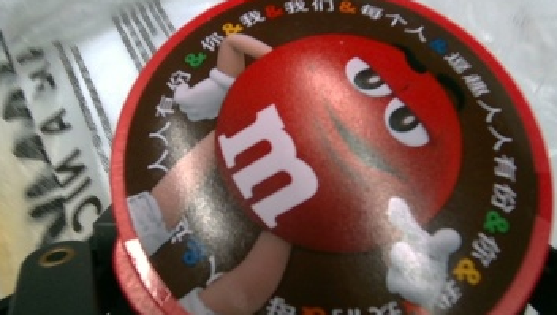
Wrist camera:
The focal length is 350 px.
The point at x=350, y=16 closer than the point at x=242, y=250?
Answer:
No.
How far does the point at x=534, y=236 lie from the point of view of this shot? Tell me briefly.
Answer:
Estimated at 6.6 cm.
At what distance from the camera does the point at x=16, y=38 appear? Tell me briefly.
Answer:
15.6 cm or so.
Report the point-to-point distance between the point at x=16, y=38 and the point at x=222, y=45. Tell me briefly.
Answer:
Best guess: 13.4 cm.
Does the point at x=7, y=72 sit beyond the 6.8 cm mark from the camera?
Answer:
Yes.
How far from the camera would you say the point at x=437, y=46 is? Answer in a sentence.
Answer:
Its depth is about 8.3 cm.
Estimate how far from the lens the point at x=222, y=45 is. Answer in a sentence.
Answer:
The depth is 8.3 cm.
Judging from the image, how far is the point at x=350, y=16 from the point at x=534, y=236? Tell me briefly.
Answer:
~6.3 cm
